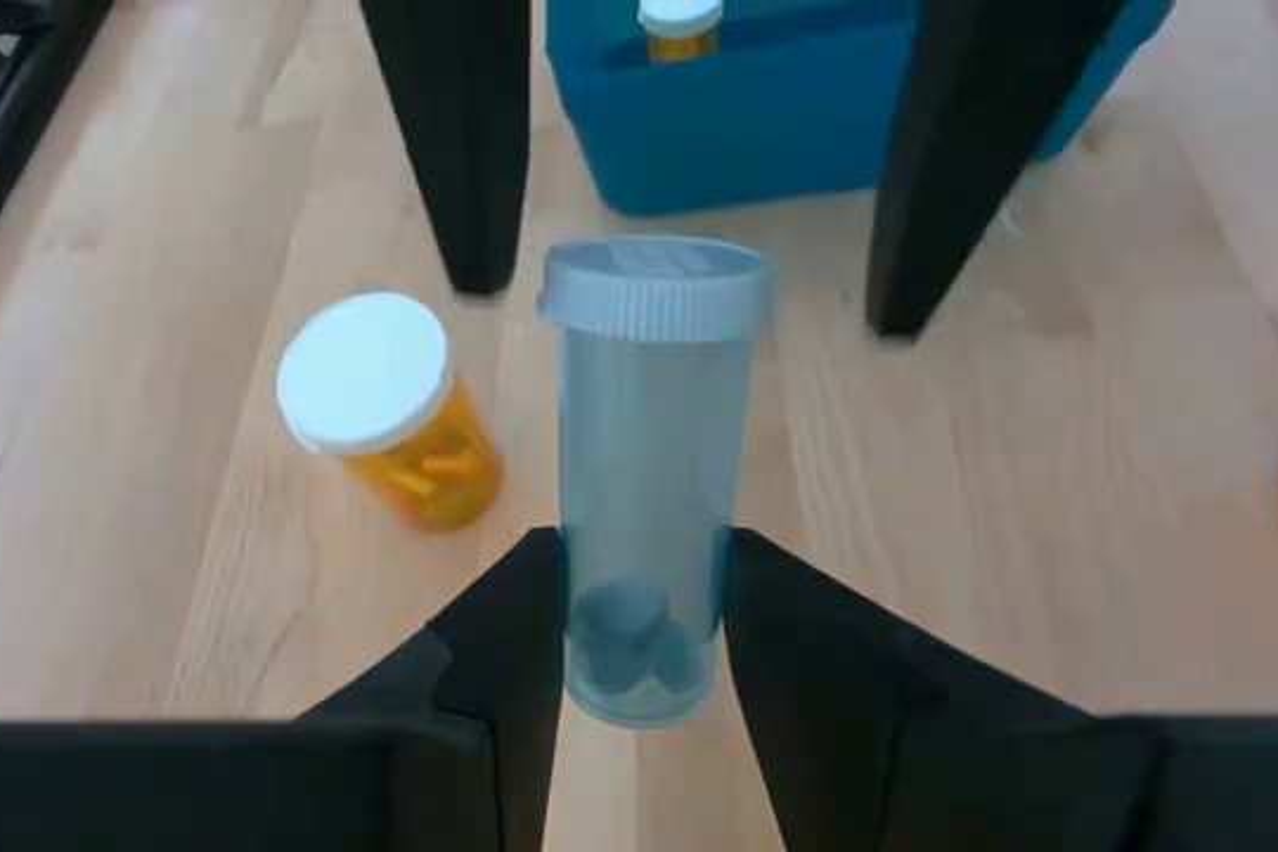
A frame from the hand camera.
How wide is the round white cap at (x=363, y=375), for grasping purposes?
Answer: 4.5 cm
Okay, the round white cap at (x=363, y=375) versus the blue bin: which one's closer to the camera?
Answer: The round white cap
